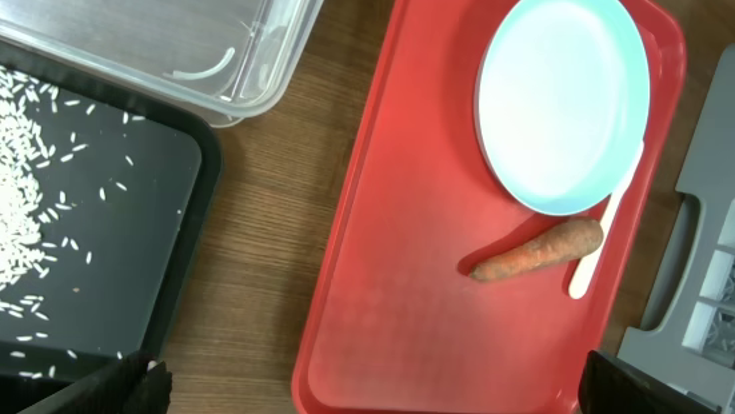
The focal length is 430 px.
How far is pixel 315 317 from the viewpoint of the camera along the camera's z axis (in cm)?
30.5

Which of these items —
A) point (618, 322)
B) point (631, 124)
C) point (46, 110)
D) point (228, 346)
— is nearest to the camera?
point (46, 110)

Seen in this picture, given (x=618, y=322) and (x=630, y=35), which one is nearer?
(x=630, y=35)

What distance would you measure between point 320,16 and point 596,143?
0.867 feet

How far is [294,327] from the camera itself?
12.10 inches

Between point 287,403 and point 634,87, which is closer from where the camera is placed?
point 287,403

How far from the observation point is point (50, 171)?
239mm

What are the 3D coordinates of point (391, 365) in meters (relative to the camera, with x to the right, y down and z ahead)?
(0.019, 0.126, 0.340)

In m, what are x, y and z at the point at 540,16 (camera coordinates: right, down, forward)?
(0.139, -0.152, 0.346)

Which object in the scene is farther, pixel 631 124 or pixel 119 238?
pixel 631 124

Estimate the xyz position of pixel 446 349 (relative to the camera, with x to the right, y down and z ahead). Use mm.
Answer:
(66, 119, 357)

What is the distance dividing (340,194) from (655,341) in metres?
0.360

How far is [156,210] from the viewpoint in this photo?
0.859 ft

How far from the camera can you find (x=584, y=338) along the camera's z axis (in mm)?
416

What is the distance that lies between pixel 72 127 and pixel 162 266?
9.2 cm

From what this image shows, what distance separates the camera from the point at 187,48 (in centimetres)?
25.4

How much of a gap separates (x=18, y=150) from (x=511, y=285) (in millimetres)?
357

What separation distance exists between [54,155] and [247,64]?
4.64 inches

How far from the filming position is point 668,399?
0.221 feet

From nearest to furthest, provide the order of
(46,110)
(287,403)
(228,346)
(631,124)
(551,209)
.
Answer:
(46,110) < (228,346) < (287,403) < (551,209) < (631,124)

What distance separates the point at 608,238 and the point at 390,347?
241 mm

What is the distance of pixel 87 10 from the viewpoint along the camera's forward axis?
0.772 ft

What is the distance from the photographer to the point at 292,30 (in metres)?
0.256
